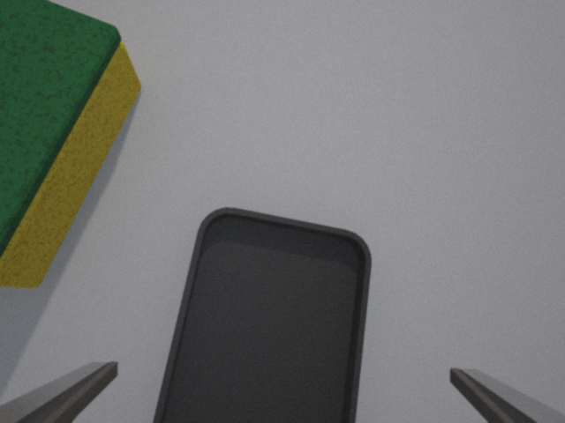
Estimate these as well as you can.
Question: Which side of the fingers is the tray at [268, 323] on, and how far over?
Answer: To be in line with the tray, the fingertips should slide 0.6cm to the left.

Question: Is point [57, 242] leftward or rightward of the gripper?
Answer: Compared with the jaws, point [57, 242] is off to the left.

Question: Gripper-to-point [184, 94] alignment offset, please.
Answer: The lateral and vertical move bringing the gripper in line with point [184, 94] is 4.9cm to the left and 10.8cm up.

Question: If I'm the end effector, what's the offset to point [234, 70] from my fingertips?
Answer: Measured from the fingertips in the gripper frame, point [234, 70] lies 2.5cm to the left, 12.3cm up and 6.7cm forward.

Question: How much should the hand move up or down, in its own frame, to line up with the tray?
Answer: The up/down offset of the tray from the tool axis, in the tool frame, is 0.4cm up.

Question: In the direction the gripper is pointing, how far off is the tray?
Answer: Ignoring sideways offset, the tray is ahead of the fingertips along the gripper's pointing direction by 3.6cm.

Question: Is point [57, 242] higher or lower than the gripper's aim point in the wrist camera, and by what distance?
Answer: Relative to where the jaws point in the wrist view, point [57, 242] is 3.9cm up.

